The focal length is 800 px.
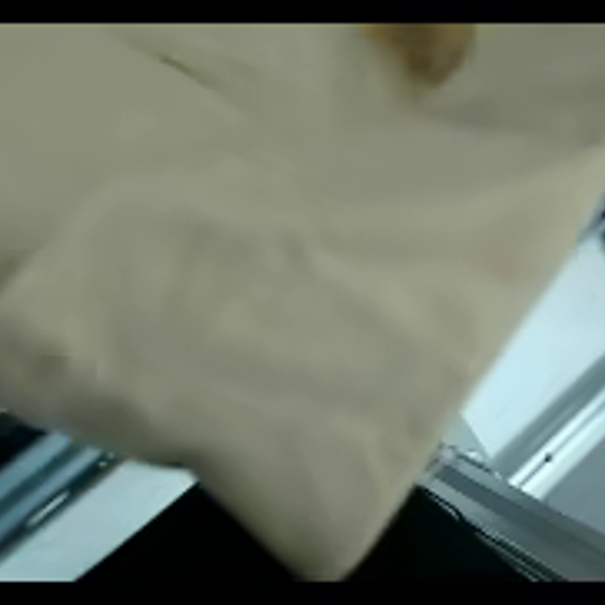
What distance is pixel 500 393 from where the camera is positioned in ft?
1.90

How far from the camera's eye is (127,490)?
1.557 ft

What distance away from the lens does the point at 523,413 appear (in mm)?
592

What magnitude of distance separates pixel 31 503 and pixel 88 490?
3.2 cm

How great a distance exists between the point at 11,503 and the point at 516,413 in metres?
0.35

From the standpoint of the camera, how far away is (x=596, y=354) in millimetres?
611

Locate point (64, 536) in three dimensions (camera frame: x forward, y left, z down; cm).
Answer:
(46.4, 14.0, 13.8)

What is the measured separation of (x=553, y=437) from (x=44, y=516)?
371mm

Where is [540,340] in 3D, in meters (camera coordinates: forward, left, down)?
(0.587, -0.173, 0.028)

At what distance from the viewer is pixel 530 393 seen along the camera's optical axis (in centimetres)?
59.2

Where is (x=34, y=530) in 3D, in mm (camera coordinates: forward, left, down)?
(457, 155, 132)

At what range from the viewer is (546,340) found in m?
0.59

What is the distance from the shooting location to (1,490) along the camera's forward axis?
448mm

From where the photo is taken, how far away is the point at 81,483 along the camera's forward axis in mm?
464

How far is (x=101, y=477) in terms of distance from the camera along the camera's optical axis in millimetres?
468

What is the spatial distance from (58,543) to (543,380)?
0.36m
